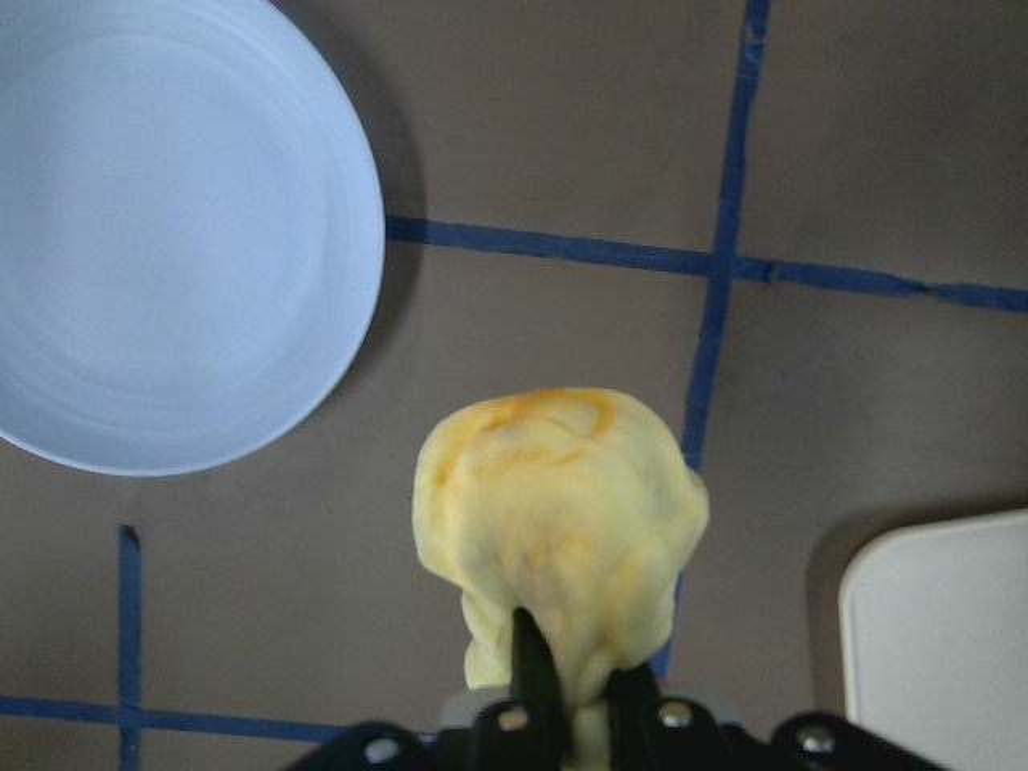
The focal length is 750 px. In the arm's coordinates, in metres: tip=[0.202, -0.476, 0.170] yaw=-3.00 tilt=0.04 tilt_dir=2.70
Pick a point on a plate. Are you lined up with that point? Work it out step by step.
Plate: at (195, 232)
Going straight down, the gripper lands at: (572, 654)
Error right in the picture ≈ -0.137 m
Error up in the picture ≈ 0.103 m
Picture right, in the arm's axes = (cos(yaw), sin(yaw)) = (cos(-3.00), sin(-3.00)) = (-0.990, -0.141)
Picture up, in the arm's axes = (-sin(yaw), cos(yaw)) = (0.141, -0.990)
Move = error right * picture right + error up * picture up = -0.137 * (-0.990, -0.141) + 0.103 * (0.141, -0.990) = (0.150, -0.083) m
Target = tip + move = (0.202, -0.476) + (0.150, -0.083) = (0.352, -0.559) m
Distance to move = sqrt(0.150^2 + (-0.083)^2) = 0.171 m
Lined up (within 0.02 m)? 0.171 >= 0.02, so no
